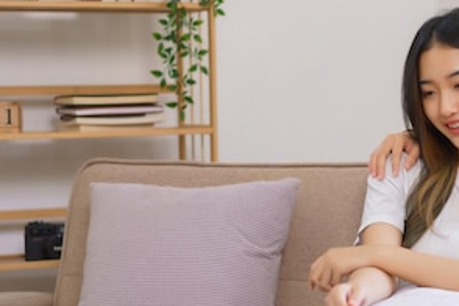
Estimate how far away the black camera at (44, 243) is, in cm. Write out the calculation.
Endpoints: (23, 241), (63, 241)
Actual size ≈ 11.1 cm
Size in the image = 63 - 23 = 40 px
Focal length ≈ 1340 px
Distance from the camera = focal length × actual size / size in the image = 1340 × 11.1 / 40 = 371.9 cm
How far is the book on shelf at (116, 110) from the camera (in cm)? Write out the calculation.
Endpoints: (56, 111), (163, 109)
Actual size ≈ 30.5 cm
Size in the image = √((163 - 56)² + (111 - 109)²) = 107 px
Distance from the camera = focal length × actual size / size in the image = 1340 × 30.5 / 107 = 382.0 cm
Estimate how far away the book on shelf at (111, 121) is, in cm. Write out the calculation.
Endpoints: (57, 124), (165, 118)
Actual size ≈ 30.4 cm
Size in the image = √((165 - 57)² + (124 - 118)²) = 108 px
Distance from the camera = focal length × actual size / size in the image = 1340 × 30.4 / 108 = 377.2 cm
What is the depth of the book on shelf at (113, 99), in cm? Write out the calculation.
Endpoints: (54, 101), (160, 98)
Actual size ≈ 30.0 cm
Size in the image = √((160 - 54)² + (101 - 98)²) = 106 px
Distance from the camera = focal length × actual size / size in the image = 1340 × 30.0 / 106 = 379.2 cm
